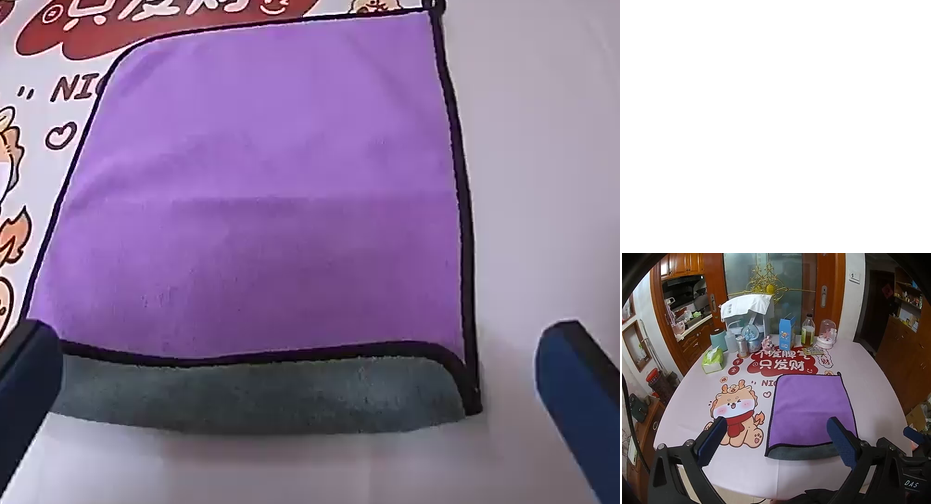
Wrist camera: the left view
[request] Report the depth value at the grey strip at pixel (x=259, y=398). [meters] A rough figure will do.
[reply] 0.31 meters
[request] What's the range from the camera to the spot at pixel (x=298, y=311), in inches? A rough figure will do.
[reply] 13 inches
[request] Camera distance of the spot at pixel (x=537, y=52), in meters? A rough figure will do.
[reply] 0.41 meters
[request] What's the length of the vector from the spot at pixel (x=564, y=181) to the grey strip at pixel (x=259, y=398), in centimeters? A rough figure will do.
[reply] 24 centimeters
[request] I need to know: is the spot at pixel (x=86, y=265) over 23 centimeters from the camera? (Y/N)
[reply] Y
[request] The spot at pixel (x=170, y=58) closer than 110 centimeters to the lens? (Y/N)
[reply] Y
